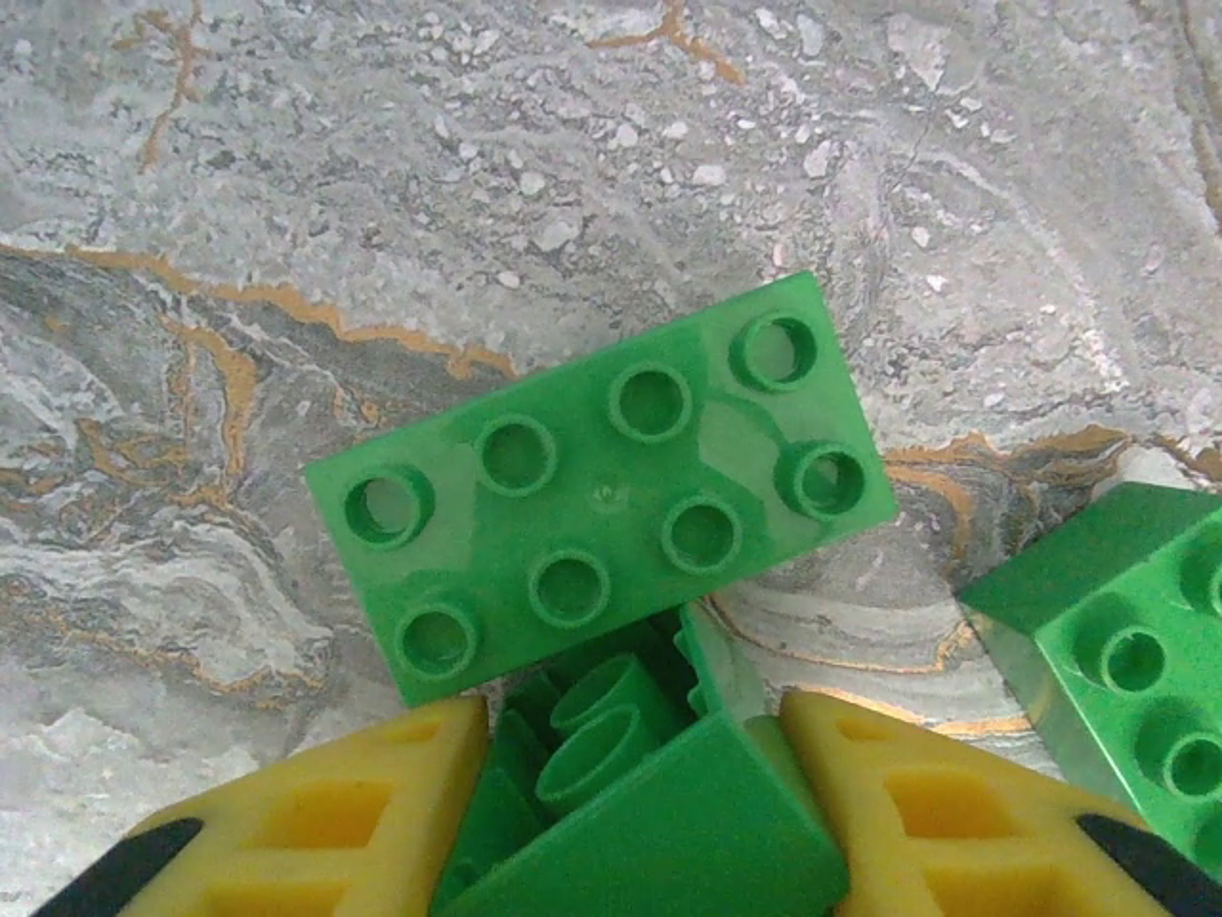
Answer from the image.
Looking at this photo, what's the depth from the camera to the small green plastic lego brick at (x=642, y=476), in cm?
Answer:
about 8.6 cm
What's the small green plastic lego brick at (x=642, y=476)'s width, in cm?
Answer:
about 3.0 cm
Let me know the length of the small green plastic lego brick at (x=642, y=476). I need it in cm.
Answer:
about 6.3 cm
